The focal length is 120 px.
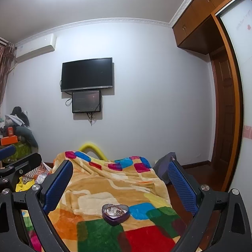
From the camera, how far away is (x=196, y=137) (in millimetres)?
1788

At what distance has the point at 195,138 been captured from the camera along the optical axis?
179.1 cm

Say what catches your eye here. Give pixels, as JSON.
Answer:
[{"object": "orange box", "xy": [10, 139]}]

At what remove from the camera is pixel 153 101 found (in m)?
1.661

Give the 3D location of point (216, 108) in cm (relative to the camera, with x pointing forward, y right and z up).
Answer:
(164.7, 155.1, 30.7)

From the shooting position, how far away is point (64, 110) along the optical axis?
157.3 centimetres

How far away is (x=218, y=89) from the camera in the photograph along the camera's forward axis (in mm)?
1562

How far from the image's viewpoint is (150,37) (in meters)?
1.552

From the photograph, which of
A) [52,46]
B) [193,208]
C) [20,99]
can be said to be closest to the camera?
[193,208]

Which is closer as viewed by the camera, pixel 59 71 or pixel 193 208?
pixel 193 208

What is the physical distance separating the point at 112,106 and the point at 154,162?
1.033 m

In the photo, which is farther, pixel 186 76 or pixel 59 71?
pixel 186 76

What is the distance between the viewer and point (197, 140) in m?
1.800

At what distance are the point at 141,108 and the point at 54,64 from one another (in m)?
1.487

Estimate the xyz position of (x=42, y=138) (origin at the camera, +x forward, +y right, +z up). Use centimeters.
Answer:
(157.8, -128.0, -18.1)

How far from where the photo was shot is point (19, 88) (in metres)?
1.445

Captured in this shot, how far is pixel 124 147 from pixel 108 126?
37.3 cm

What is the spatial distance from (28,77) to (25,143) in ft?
3.586
